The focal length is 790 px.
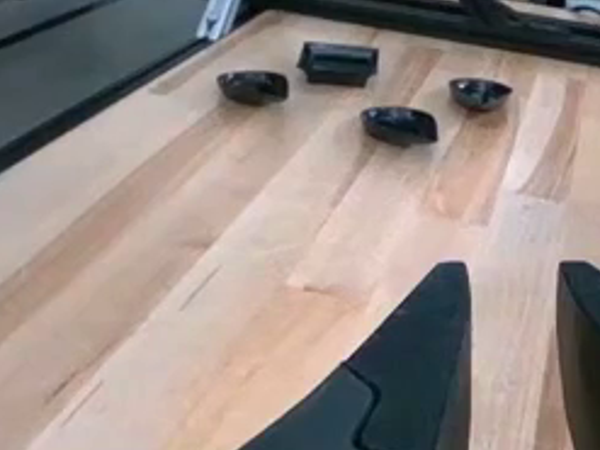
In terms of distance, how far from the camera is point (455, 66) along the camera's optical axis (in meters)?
0.67

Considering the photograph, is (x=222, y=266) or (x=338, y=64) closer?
(x=222, y=266)

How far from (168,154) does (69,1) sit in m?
3.62

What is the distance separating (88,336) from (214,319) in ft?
0.17

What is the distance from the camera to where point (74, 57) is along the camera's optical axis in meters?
3.21

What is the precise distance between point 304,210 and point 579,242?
6.19 inches

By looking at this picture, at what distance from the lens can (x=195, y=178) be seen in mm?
486

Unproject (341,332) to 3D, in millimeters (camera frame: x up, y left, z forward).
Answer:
(-48, -20, 366)

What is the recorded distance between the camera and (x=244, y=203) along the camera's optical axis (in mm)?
462

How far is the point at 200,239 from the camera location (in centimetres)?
42.8

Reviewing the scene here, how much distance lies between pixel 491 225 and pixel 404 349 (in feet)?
1.25

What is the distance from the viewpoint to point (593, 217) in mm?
458

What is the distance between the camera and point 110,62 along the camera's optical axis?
317.0cm

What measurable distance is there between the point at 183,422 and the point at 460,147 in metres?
0.29

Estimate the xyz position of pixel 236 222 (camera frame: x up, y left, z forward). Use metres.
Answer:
(0.002, 0.032, 0.443)

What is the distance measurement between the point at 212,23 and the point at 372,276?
0.39 metres

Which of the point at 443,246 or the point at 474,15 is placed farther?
the point at 474,15

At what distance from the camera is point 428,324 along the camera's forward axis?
0.08m

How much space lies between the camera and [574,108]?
0.60 m

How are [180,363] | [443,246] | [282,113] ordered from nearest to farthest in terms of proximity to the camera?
[180,363] < [443,246] < [282,113]

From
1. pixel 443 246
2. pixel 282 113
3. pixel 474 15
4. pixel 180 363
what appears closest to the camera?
pixel 180 363

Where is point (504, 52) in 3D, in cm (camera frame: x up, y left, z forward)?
(16.0, -18.8, 70.7)

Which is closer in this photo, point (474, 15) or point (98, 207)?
point (98, 207)
